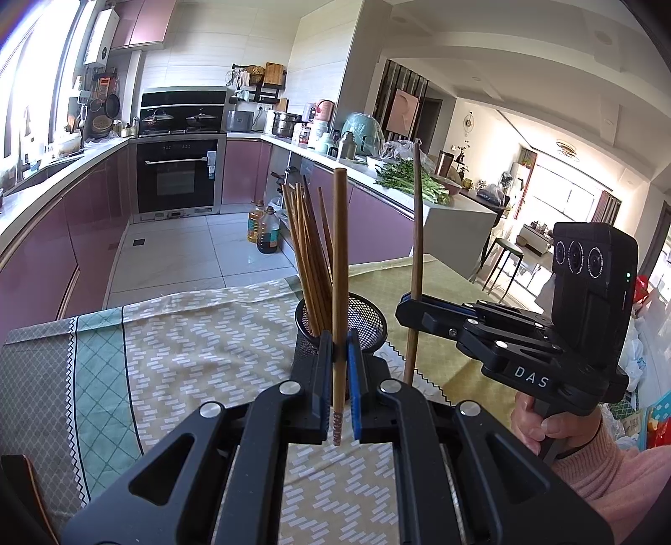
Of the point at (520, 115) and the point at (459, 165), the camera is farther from the point at (459, 165).
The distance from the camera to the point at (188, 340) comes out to 0.28 m.
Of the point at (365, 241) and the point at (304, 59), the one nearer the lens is the point at (365, 241).
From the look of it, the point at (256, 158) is 2.16 m from the camera.
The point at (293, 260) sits 1.81 m from the camera.
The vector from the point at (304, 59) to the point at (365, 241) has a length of 2.12 m.
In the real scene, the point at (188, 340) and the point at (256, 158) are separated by 2.26 m, point to point.
